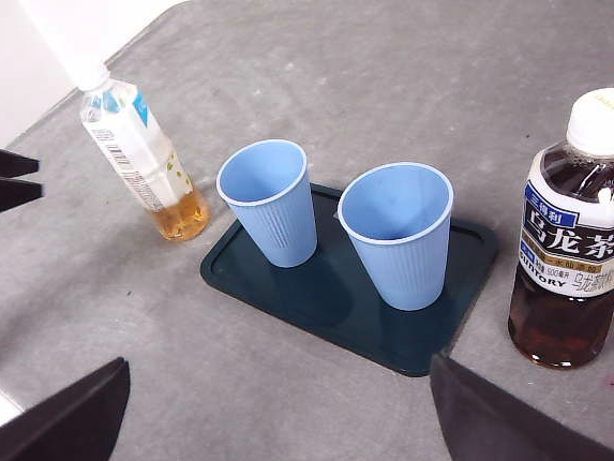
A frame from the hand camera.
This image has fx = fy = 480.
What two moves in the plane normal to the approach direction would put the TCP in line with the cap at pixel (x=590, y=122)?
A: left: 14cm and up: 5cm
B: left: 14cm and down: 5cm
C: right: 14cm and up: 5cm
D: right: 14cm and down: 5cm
C

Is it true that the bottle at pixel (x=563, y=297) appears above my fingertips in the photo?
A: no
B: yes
B

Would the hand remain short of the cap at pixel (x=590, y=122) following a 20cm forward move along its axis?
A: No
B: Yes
A

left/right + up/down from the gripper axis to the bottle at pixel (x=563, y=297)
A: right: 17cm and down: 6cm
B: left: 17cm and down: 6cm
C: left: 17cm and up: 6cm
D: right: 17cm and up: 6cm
A

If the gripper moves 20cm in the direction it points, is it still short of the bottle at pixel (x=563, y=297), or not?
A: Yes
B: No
B

